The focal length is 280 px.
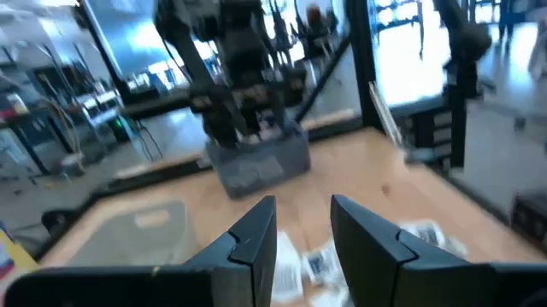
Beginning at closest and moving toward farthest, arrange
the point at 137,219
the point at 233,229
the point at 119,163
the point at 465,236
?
the point at 233,229
the point at 465,236
the point at 137,219
the point at 119,163

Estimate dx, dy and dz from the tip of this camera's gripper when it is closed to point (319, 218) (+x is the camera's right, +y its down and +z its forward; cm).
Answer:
(5.5, 7.5, 30.7)

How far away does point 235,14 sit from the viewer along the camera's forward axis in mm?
392

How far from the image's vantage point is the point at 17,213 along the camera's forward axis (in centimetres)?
283.2

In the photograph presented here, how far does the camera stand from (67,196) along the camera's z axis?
290.4 centimetres

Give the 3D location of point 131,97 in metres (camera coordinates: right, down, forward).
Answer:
(-0.566, -0.230, 1.077)

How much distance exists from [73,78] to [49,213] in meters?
4.697

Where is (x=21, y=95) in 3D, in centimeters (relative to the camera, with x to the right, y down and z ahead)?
(-345.6, -82.2, 372.7)

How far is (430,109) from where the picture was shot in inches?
26.06

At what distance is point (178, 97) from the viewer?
3.428 ft

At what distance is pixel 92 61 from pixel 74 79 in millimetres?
462

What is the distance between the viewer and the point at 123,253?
432 mm

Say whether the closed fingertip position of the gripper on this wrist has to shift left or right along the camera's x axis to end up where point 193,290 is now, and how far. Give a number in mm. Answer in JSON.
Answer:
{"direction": "left", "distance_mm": 21}

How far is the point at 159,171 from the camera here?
728 mm

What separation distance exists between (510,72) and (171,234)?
404.9 centimetres

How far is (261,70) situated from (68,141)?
4653 mm

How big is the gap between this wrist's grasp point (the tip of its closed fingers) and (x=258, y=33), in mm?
335

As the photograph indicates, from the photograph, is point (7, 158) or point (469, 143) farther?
point (7, 158)

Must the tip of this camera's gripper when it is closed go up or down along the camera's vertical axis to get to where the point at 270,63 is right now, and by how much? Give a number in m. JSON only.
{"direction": "up", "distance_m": 0.160}

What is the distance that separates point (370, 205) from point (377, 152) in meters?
0.177

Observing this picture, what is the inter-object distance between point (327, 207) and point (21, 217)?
3.502 m

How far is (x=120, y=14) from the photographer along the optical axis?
1020 mm

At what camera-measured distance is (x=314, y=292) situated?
301mm

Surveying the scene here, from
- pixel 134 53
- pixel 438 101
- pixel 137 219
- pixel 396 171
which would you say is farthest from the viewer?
pixel 134 53

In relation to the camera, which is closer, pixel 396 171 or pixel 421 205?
pixel 421 205

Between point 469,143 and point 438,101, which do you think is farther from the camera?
point 469,143

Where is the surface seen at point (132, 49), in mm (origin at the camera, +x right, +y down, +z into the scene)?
(-553, -413, 1056)
